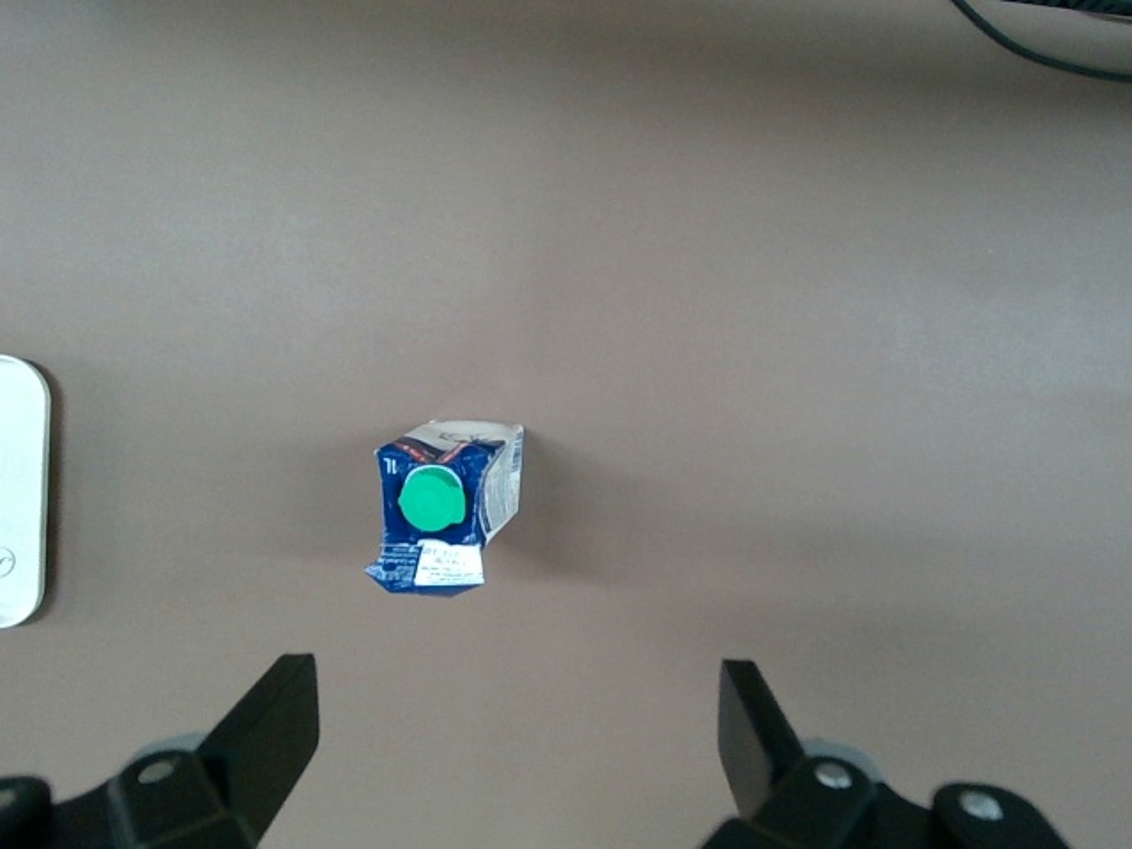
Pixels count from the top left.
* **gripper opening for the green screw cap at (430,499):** 3 cm.
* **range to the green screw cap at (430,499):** 35 cm.
